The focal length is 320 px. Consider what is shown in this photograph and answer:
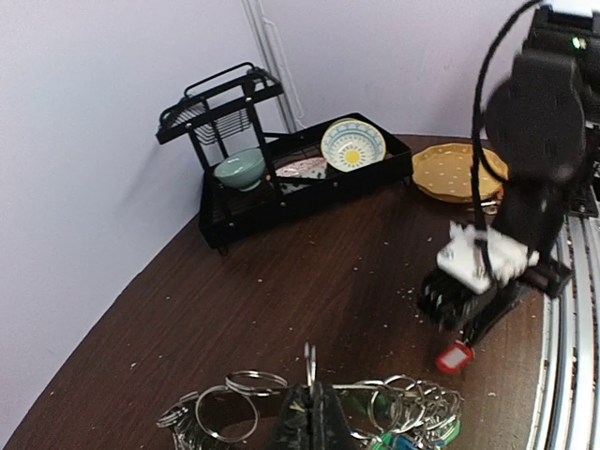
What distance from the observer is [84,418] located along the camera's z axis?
35.0 centimetres

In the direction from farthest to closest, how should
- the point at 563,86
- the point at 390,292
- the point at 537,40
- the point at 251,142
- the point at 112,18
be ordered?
the point at 251,142
the point at 112,18
the point at 390,292
the point at 537,40
the point at 563,86

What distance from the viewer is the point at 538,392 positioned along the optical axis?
0.813ft

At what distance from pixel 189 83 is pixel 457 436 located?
0.799 m

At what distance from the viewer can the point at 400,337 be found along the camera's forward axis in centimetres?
35.6

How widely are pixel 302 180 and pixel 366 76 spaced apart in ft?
1.402

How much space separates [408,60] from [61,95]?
0.750m

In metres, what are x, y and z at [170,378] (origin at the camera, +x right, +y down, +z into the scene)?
(-0.197, 0.204, 0.387)

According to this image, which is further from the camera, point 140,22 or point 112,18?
point 140,22

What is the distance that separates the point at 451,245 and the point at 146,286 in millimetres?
559

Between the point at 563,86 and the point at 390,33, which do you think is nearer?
the point at 563,86

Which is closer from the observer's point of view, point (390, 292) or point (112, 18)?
point (390, 292)

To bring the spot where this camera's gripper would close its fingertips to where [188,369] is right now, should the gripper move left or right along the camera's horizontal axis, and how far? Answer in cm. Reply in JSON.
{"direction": "left", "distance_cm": 16.9}

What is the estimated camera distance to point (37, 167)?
394 millimetres

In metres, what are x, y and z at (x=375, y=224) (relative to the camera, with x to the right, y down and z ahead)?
(0.111, -0.017, 0.520)

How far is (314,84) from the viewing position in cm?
84.0

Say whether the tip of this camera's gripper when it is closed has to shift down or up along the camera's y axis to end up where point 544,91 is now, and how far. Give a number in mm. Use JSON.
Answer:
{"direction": "up", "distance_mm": 125}

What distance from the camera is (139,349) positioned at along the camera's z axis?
439 mm

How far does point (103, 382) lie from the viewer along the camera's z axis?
0.399m

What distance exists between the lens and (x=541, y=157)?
4.97 inches

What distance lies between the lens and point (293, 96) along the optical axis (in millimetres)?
896

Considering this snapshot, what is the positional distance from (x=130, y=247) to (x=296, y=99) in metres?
0.638

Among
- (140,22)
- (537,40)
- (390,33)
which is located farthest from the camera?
(390,33)

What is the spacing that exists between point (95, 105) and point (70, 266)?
30.5 cm

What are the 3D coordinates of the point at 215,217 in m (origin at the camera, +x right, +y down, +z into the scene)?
(-0.196, -0.036, 0.637)

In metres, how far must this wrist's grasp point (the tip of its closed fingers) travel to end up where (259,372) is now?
0.306

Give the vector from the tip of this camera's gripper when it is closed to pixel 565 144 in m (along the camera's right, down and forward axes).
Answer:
(0.125, -0.096, 0.022)
